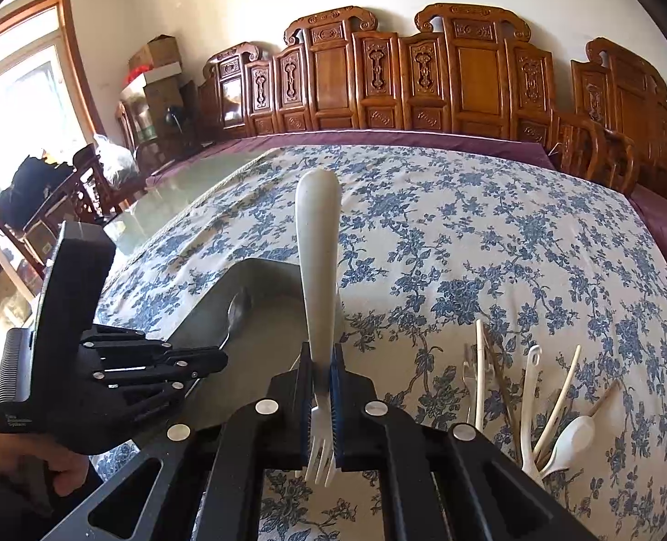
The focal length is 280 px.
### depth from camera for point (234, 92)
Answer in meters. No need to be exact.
1.45 m.

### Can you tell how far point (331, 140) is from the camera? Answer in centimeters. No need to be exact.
115 cm.

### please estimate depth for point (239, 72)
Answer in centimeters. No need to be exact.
136 cm.

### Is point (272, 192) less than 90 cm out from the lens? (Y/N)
Y.

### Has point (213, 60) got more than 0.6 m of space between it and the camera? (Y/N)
Y.

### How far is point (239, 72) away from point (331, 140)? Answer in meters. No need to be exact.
0.89 m.

